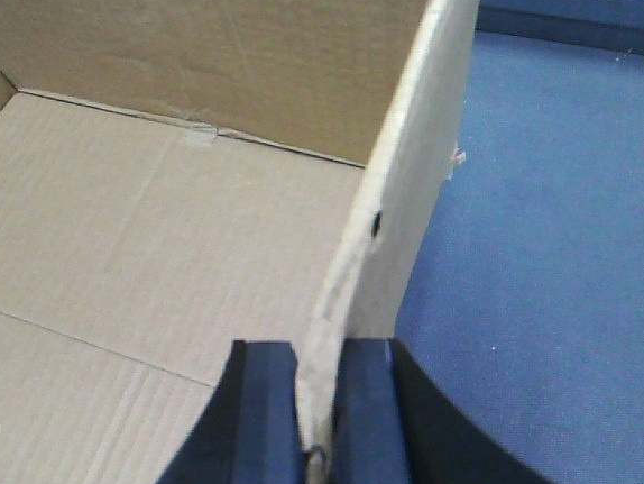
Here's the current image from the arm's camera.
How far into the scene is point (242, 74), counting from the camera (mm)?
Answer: 306
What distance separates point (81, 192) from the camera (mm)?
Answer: 351
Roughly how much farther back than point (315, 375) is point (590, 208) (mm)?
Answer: 497
